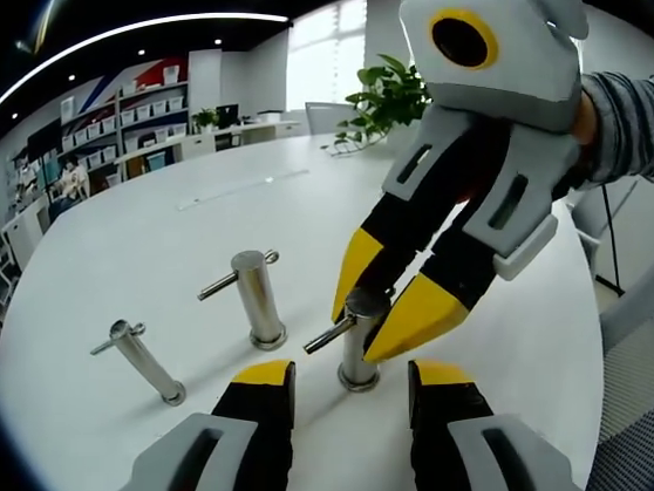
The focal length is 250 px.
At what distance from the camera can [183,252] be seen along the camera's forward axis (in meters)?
0.26

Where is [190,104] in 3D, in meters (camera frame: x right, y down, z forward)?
(-2.746, -2.779, 3.795)

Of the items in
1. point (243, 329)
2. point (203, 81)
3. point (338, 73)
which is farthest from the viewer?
point (203, 81)

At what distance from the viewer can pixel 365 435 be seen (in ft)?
0.33

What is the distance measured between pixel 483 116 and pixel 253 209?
1.058 ft

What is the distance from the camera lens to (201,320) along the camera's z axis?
17.2 centimetres

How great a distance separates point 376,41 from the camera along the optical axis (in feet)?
7.03

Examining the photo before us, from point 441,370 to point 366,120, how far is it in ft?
2.50

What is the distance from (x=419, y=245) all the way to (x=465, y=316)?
43 millimetres

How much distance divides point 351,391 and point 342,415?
16 millimetres

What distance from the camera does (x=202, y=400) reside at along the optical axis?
11.5 centimetres

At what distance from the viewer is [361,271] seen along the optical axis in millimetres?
111

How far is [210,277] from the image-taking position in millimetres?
219

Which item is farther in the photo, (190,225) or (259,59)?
(259,59)

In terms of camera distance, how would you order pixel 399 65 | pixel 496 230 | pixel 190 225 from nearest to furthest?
pixel 496 230, pixel 190 225, pixel 399 65

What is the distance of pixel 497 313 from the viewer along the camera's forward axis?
0.17 metres

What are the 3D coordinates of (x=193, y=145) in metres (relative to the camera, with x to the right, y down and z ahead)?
(-1.461, -1.085, 2.273)

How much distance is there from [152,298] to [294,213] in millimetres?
212

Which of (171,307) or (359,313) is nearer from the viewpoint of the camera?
(359,313)

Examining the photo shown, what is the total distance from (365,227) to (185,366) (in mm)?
147

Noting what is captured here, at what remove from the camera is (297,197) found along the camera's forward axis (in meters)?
0.39

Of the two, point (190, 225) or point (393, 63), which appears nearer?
point (190, 225)

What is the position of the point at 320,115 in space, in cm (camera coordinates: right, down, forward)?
(-4.7, -74.3, 128.2)
